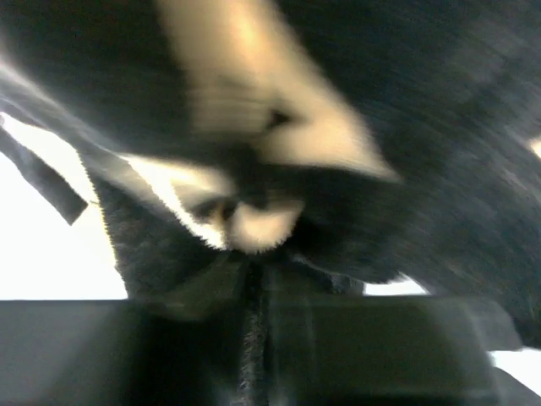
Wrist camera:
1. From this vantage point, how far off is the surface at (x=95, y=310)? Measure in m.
0.034 m
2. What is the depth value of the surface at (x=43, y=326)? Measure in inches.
1.3 in
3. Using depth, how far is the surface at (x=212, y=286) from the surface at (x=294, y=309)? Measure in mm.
57 mm
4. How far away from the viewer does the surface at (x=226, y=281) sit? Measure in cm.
9.4 cm
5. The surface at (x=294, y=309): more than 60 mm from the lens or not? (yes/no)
no
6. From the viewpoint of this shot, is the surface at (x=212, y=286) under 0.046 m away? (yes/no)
no
